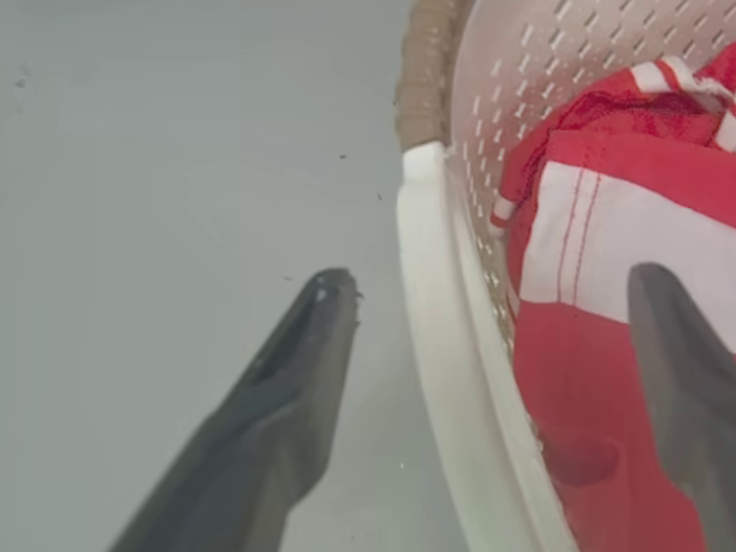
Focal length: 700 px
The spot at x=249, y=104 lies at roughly 31.5cm from the camera.
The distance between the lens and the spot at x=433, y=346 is 12.4cm.
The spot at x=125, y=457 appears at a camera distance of 30.1cm.
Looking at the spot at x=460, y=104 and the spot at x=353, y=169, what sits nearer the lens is the spot at x=460, y=104.
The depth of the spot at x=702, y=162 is 19.4cm.
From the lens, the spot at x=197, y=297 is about 30.6cm away.
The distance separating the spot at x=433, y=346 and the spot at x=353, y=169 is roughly 18.9cm.
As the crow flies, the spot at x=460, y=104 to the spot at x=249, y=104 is 17.8cm.
